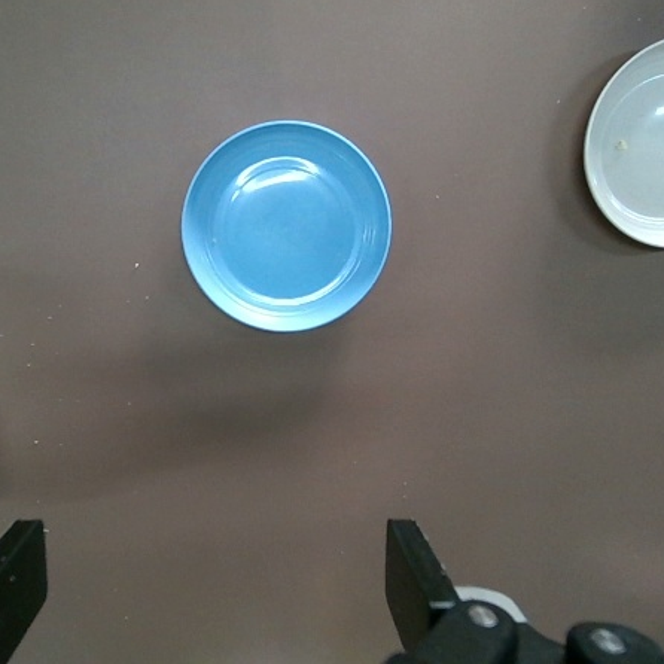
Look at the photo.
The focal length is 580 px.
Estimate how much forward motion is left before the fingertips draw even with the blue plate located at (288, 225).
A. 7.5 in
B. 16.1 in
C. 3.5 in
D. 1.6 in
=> B
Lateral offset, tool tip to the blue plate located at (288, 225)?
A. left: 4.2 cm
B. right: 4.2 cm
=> B
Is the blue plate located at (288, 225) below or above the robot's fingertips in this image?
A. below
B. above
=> B
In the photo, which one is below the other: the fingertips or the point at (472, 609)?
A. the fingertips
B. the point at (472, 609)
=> B
